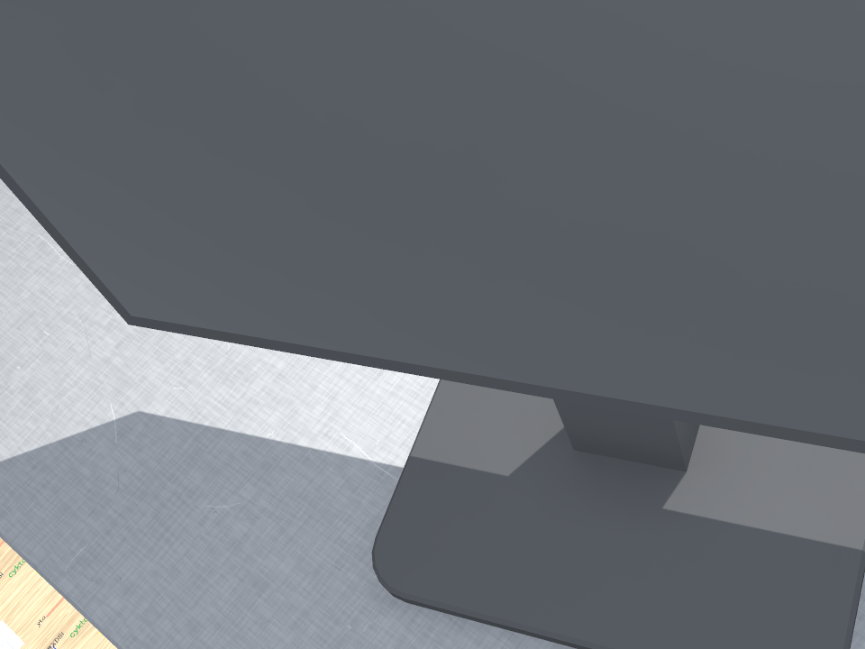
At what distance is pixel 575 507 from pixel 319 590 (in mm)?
132

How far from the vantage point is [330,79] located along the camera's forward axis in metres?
0.372

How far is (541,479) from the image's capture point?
0.560 meters

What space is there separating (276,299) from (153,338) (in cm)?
20.8

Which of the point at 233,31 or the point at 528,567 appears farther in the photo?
the point at 528,567

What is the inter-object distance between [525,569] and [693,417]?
0.115 meters

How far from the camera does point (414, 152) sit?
389 mm

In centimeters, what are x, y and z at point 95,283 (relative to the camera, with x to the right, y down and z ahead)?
(-16.5, -2.0, 57.5)

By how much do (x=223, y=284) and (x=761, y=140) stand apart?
0.894 feet

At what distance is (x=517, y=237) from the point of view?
410 millimetres

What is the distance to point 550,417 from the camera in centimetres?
57.8

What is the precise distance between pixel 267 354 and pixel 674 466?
246mm

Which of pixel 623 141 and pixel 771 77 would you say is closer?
pixel 771 77

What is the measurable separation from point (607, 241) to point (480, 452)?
210 mm

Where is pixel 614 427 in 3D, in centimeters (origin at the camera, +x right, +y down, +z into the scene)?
(8.2, 4.6, 52.9)

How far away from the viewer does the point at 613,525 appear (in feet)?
1.760

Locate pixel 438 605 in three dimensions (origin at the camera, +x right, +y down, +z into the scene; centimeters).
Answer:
(0.3, 12.9, 54.1)

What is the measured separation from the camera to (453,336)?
1.603ft

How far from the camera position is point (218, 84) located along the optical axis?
1.299ft

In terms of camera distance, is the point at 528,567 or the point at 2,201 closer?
the point at 528,567

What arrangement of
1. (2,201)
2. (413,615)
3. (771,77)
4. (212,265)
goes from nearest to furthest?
1. (771,77)
2. (212,265)
3. (413,615)
4. (2,201)

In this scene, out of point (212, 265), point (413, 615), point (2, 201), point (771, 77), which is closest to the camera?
point (771, 77)

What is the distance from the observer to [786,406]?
1.447ft
